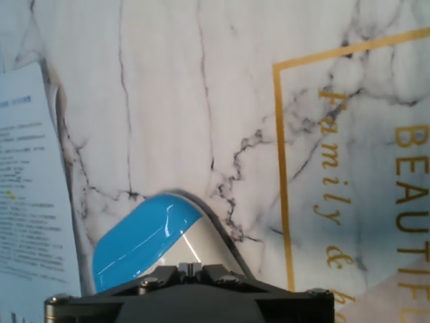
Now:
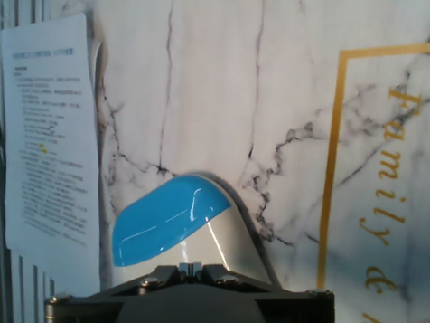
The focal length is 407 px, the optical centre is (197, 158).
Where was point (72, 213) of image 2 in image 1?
[48, 252]
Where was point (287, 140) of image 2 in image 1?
[242, 148]
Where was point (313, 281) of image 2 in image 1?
[283, 270]
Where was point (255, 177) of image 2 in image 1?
[219, 186]
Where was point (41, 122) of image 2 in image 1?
[6, 170]
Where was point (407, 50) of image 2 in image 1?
[327, 57]
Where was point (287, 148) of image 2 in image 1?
[243, 155]
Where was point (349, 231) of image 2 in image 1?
[307, 218]
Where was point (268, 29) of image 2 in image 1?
[210, 54]
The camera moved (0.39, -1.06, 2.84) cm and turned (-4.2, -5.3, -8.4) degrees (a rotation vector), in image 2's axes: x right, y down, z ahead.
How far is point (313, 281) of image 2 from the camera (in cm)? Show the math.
Match in image 1: (283, 270)
Lens distortion: small
With the camera's turn undone = (283, 270) rotated by (4.2, 5.3, 8.4) degrees = (306, 255)
Disparity in y = 255 - 281 = -26 px
Pixels from centre = 255 - 158 = 97 px
Depth = (focal length * move down - pixels from centre * move ahead) / disparity = (407 * (-1.06) - 97 * 2.84) / (-26) = (-431.42 - 275.48) / (-26) = -706.9 / (-26) = 27.2 cm
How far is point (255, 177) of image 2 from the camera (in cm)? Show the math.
Match in image 1: (219, 186)
Lens distortion: small
With the camera's turn undone = (219, 186) rotated by (4.2, 5.3, 8.4) degrees = (255, 162)
Disparity in y = 162 - 177 = -15 px
Pixels from centre = 162 - 158 = 4 px
Depth = (focal length * move down - pixels from centre * move ahead) / disparity = (407 * (-1.06) - 4 * 2.84) / (-15) = (-431.42 - 11.36) / (-15) = -442.78 / (-15) = 29.5 cm
